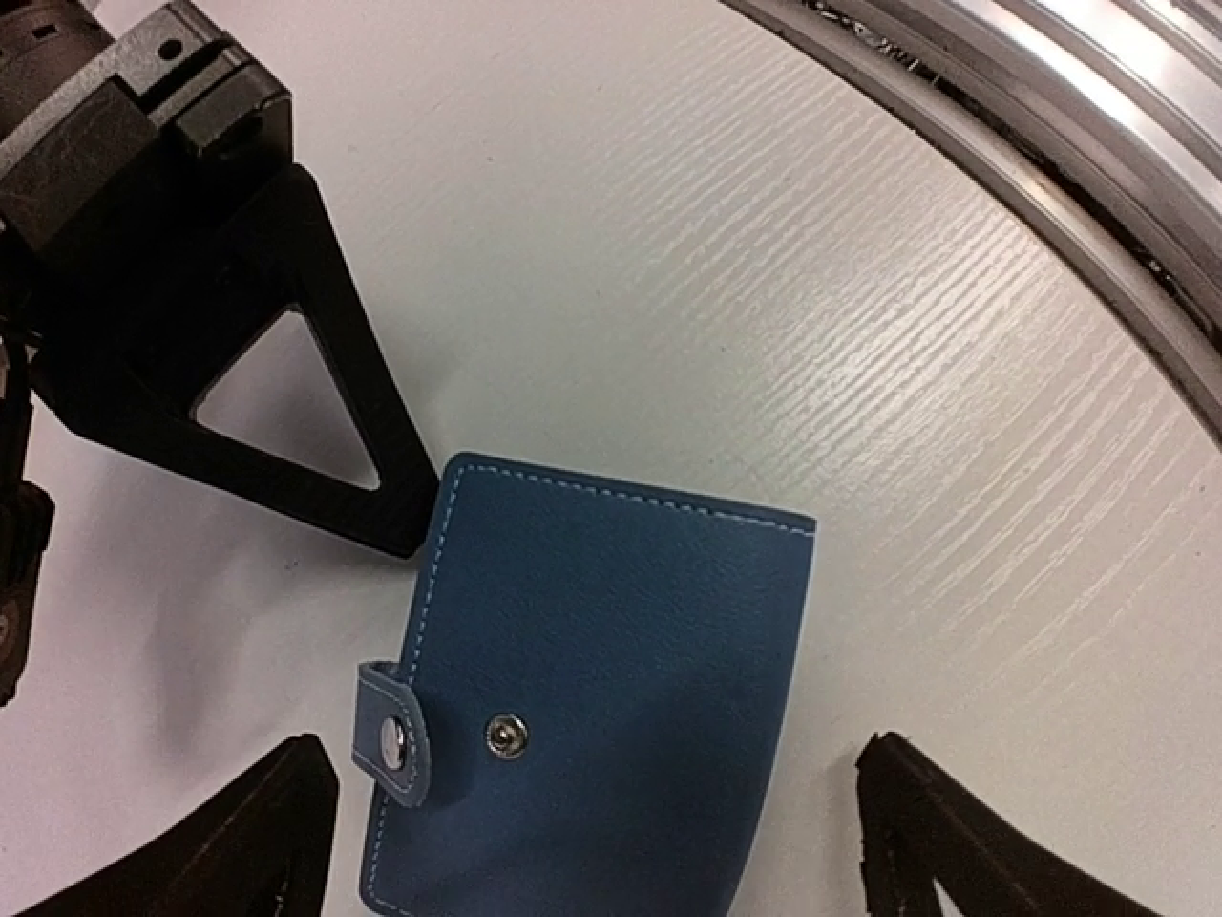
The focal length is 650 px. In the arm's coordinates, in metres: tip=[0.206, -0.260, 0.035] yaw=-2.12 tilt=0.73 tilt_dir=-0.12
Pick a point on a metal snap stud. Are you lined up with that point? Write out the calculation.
Metal snap stud: at (392, 726)
Where the gripper would land if lowered vertically: (624, 757)
Offset right in the image ≈ -0.041 m
Offset up in the image ≈ 0.004 m
Image right, in the arm's axes = (cos(yaw), sin(yaw)) = (cos(-2.12), sin(-2.12)) = (-0.522, -0.853)
Image up, in the arm's axes = (-sin(yaw), cos(yaw)) = (0.853, -0.522)
Move = offset right × image right + offset up × image up = -0.041 × (-0.522, -0.853) + 0.004 × (0.853, -0.522) = (0.025, 0.033) m
New position = tip + move = (0.206, -0.260) + (0.025, 0.033) = (0.231, -0.227) m
Length of the move = √(0.025² + 0.033²) = 0.041 m
Lined up (within 0.02 m)? 0.041 ≥ 0.02, so no
